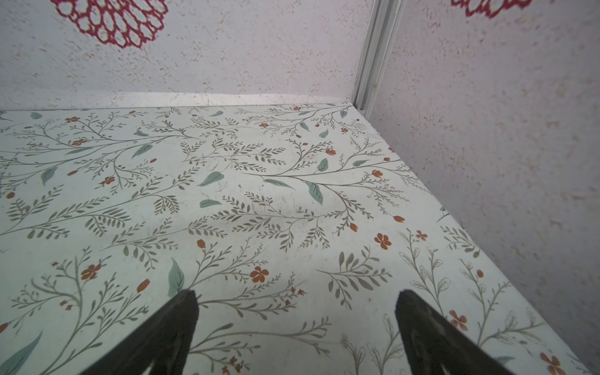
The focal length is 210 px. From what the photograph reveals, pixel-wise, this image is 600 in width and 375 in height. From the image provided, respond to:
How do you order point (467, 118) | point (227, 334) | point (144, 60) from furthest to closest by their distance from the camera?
point (144, 60)
point (467, 118)
point (227, 334)

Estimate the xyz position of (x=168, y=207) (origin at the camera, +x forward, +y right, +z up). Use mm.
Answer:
(225, -140, -25)

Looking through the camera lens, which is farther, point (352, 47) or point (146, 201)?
point (352, 47)

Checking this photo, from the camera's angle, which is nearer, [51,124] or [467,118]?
[467,118]

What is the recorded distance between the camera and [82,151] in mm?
280

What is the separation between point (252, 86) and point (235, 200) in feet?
0.964

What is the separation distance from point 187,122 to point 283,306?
1.044 feet

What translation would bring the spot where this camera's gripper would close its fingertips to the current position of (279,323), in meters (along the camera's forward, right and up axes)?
(0.064, -0.013, -0.049)

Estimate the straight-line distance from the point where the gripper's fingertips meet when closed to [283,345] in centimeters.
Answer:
8.0

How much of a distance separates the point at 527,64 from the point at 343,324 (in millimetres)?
303

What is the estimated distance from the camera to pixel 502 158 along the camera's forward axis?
0.244 metres

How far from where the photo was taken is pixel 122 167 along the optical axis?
0.862 ft

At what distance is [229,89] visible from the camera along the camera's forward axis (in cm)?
43.8

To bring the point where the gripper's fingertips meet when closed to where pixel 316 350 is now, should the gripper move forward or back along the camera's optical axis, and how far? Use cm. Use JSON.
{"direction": "forward", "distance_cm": 5.4}

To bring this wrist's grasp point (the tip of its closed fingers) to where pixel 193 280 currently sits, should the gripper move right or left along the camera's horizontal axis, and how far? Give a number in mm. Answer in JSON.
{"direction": "left", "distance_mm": 86}

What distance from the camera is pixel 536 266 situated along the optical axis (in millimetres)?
220

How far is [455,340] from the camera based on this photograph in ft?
0.212

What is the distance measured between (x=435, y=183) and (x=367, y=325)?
0.853 ft

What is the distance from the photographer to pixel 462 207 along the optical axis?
0.963 ft

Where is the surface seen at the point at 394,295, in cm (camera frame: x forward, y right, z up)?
(17.9, 8.2, -9.0)

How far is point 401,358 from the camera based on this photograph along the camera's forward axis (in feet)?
0.487

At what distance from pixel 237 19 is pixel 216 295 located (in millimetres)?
412

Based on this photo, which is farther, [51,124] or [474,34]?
[51,124]

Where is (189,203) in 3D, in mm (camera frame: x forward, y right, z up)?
(231, -120, -22)

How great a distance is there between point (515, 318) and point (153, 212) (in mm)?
344

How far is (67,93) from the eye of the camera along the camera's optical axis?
0.376 metres

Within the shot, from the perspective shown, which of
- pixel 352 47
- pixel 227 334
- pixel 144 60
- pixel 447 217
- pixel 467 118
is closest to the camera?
pixel 227 334
